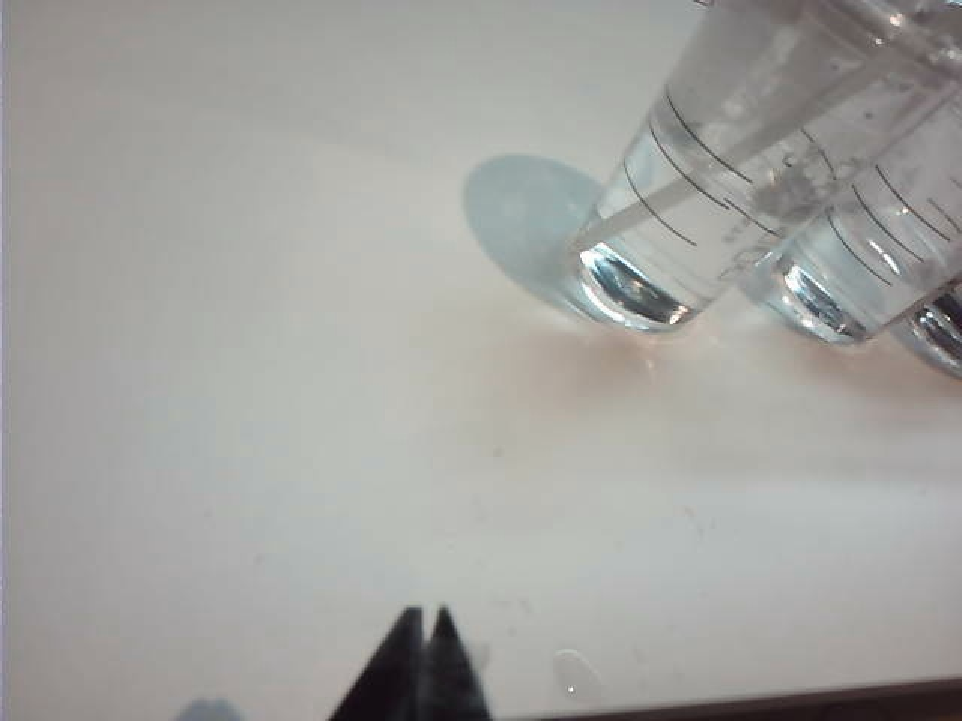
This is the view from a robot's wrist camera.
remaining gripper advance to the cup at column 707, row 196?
7.0 inches
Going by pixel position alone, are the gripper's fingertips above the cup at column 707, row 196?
no
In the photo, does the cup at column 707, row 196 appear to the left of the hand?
no
